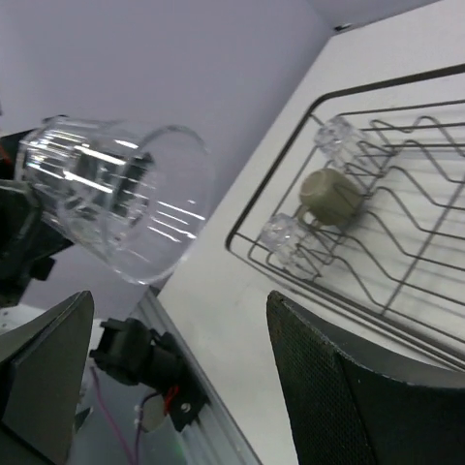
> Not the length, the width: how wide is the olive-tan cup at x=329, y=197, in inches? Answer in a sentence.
A grasp on the olive-tan cup at x=329, y=197 requires a jaw opening of about 3.0 inches.
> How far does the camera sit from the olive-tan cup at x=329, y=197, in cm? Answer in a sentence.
The depth of the olive-tan cup at x=329, y=197 is 46.9 centimeters.
